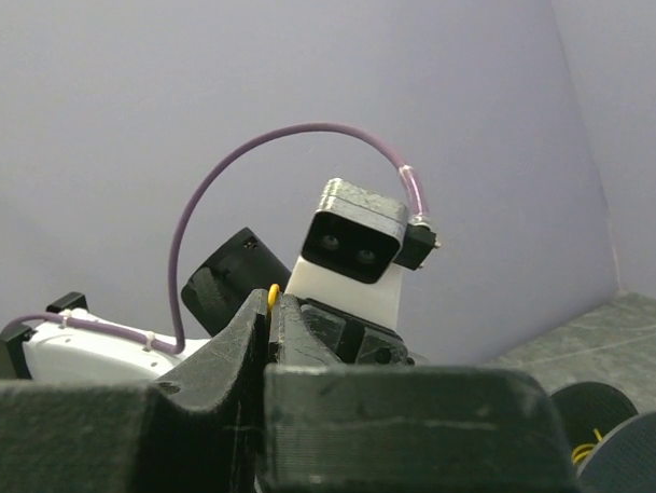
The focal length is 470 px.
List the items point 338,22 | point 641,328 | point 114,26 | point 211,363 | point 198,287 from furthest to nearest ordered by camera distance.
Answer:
point 641,328, point 338,22, point 114,26, point 198,287, point 211,363

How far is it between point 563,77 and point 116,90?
0.71 metres

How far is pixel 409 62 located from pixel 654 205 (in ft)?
1.45

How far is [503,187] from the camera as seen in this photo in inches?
31.80

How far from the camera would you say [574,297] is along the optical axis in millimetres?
880

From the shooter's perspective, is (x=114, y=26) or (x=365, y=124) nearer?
(x=114, y=26)

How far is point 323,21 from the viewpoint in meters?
0.69

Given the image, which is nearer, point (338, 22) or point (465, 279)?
point (338, 22)

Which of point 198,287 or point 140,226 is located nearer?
point 198,287

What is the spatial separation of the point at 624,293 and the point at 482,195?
32.7 centimetres

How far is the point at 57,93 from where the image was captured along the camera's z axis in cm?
62.3

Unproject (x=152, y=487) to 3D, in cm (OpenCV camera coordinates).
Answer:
(-1.3, 1.8, 3.4)

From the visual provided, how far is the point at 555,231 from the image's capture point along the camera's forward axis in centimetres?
84.6

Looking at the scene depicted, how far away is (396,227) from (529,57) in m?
0.70

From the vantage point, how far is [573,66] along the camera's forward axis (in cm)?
78.9

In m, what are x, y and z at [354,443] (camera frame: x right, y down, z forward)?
(0.002, 0.013, 0.031)

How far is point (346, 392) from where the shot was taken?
0.108ft

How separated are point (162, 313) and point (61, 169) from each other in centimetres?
25.7

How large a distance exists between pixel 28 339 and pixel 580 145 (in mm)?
856

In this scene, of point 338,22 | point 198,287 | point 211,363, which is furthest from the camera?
point 338,22

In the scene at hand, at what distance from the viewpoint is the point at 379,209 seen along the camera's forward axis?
21.8 cm

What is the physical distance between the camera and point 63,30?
0.61 metres

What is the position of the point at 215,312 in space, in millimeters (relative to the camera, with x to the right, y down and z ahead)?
(-74, 43, 304)
